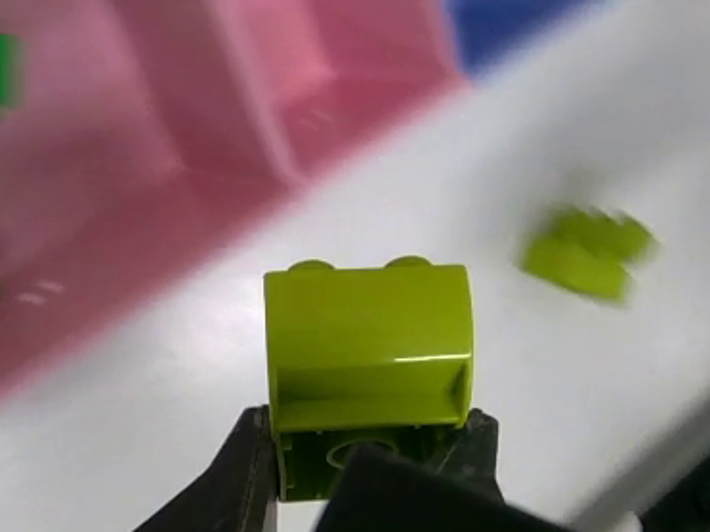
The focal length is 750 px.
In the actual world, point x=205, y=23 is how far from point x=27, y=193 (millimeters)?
Approx. 86 millimeters.
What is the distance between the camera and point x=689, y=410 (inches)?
Approx. 23.2 inches.
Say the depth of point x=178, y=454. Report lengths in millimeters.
Approx. 303 millimeters.
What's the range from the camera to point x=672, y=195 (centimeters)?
Approx. 50.1 centimeters.
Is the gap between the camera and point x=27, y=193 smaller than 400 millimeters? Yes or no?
Yes.
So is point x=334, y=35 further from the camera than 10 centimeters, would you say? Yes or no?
Yes.
